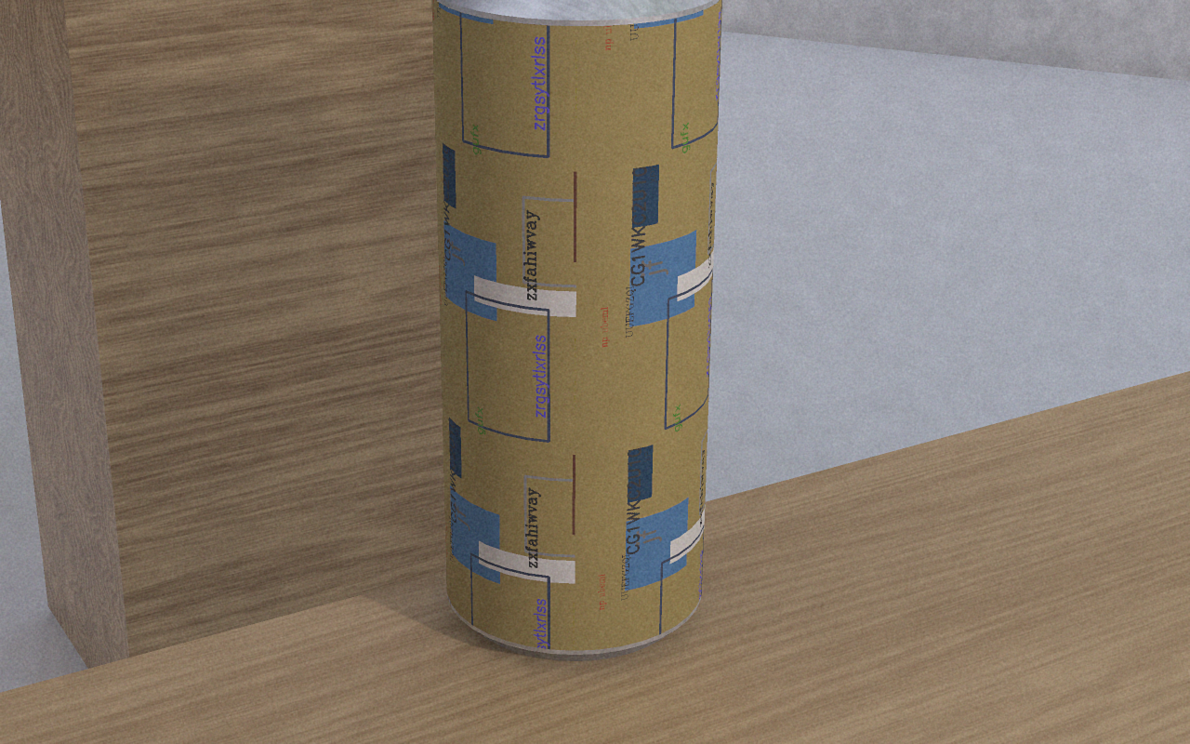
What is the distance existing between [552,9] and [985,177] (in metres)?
2.72

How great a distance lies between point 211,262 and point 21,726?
1.14m

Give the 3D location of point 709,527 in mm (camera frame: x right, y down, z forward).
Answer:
(26, 35, 448)

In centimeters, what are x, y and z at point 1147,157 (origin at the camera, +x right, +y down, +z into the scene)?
(85.2, -33.0, 307.8)

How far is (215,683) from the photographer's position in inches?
15.28

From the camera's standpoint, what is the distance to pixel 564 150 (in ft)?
1.15

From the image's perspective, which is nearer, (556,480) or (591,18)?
(591,18)

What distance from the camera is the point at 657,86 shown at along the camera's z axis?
349 mm

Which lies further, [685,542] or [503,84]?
[685,542]

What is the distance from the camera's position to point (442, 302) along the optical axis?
38.2cm

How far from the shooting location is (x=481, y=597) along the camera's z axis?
1.293 feet

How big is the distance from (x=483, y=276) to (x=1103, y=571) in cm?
15.8

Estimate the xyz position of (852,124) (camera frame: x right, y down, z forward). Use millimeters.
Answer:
(416, -401, 3228)

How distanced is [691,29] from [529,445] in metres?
0.08

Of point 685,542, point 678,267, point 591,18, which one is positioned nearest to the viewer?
point 591,18

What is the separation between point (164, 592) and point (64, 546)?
0.17 metres

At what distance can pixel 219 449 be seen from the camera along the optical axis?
1.55 meters

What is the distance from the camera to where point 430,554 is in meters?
1.69

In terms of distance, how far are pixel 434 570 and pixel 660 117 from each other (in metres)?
1.37

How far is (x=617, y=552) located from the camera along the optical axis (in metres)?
0.38

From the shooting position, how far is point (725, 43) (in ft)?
12.12

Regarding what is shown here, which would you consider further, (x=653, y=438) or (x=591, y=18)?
(x=653, y=438)

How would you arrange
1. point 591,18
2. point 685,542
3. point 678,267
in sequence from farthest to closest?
point 685,542
point 678,267
point 591,18
